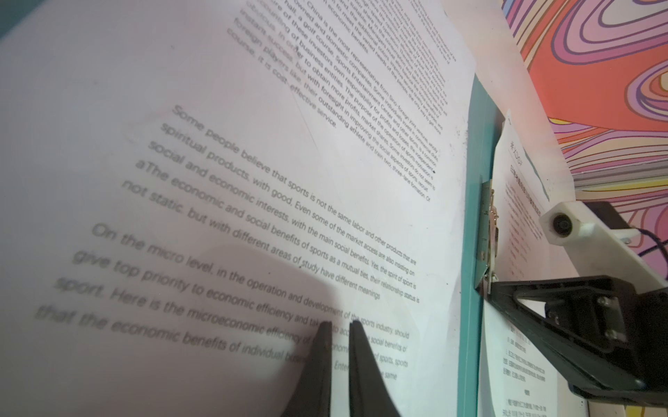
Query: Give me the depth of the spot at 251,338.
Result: 0.082 m.
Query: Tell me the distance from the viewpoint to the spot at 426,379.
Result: 0.136 m.
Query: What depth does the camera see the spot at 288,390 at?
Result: 0.088 m.
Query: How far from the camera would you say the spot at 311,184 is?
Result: 0.104 m.
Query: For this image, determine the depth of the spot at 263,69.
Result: 0.097 m.
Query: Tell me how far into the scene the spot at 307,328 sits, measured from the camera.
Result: 0.095 m.
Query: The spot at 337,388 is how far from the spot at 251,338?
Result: 0.046 m.
